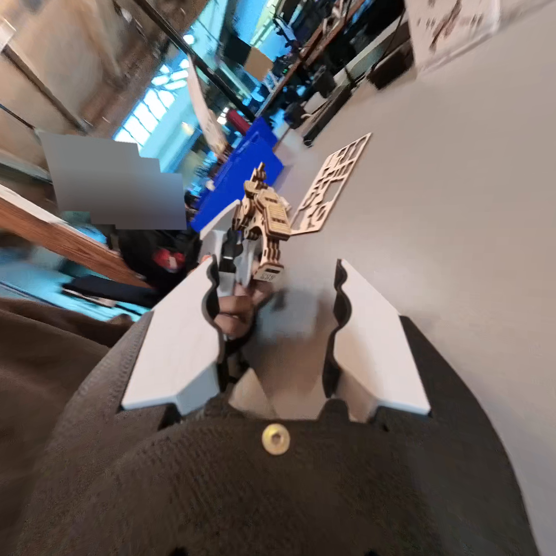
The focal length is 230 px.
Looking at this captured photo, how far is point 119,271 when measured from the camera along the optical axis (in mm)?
1660

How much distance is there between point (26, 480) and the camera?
6.61 inches

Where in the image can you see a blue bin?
(240, 174)

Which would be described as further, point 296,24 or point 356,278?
point 296,24

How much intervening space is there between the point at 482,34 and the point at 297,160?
1.148ft

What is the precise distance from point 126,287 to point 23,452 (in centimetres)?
114.6

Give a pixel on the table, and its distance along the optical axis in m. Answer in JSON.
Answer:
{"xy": [451, 240], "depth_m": 0.154}

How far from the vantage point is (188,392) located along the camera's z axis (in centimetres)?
6.4

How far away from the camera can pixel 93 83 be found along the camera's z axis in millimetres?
4411

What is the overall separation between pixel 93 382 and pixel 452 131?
0.297 metres

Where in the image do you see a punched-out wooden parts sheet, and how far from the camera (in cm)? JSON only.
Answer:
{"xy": [331, 186], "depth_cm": 33.9}

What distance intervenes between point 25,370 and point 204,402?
29.2cm

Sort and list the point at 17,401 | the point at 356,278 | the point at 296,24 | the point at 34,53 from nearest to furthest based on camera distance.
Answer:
the point at 356,278
the point at 17,401
the point at 296,24
the point at 34,53

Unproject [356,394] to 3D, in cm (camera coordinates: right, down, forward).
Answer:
(2.3, 3.3, 6.7)

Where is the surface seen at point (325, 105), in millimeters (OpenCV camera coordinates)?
(107, -389, 527)

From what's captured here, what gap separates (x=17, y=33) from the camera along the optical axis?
2784 mm

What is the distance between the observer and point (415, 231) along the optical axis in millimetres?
181

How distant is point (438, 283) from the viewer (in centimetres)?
14.5

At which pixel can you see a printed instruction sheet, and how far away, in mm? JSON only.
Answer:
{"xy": [445, 30], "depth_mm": 263}

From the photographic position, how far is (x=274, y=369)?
22.4cm

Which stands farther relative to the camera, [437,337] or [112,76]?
[112,76]
